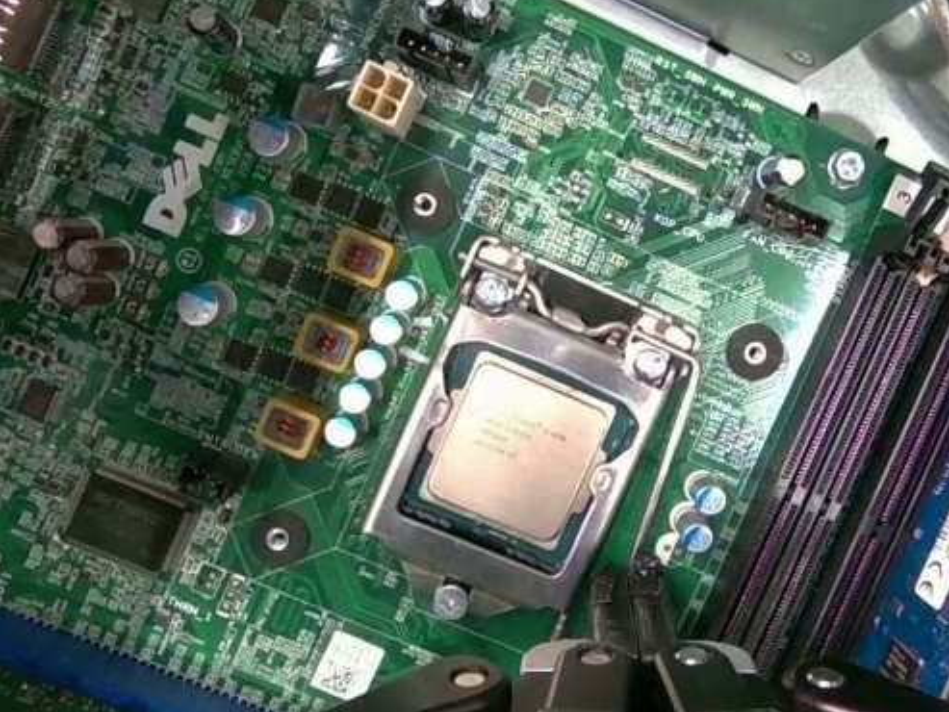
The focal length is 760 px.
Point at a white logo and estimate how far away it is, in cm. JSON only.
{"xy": [181, 176], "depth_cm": 15.3}
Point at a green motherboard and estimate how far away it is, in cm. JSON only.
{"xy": [578, 147], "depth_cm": 15.8}
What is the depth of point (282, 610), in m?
0.16
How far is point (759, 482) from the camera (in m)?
0.16
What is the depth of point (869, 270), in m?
0.16
